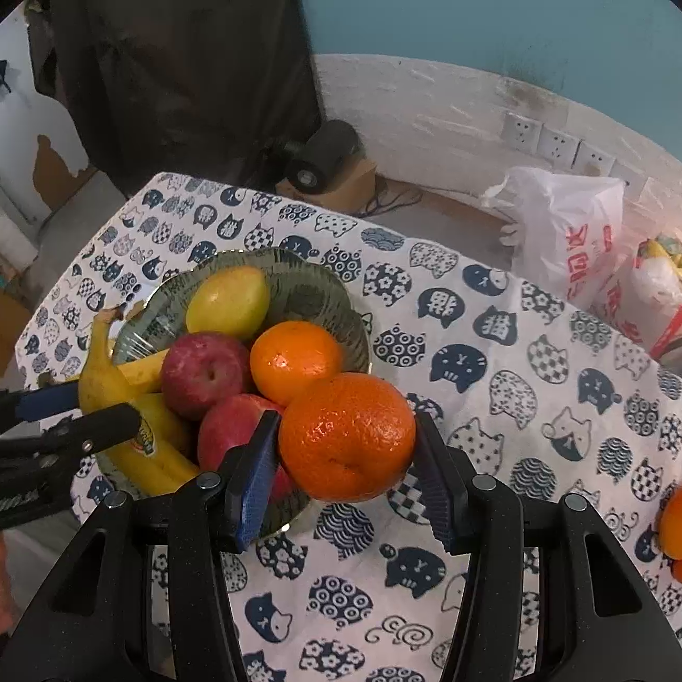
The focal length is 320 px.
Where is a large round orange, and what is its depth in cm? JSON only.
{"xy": [346, 436], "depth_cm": 9.0}
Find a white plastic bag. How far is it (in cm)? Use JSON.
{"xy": [570, 216], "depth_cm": 46.4}
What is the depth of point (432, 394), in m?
0.22
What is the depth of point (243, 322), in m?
0.25
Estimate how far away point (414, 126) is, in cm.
67.1
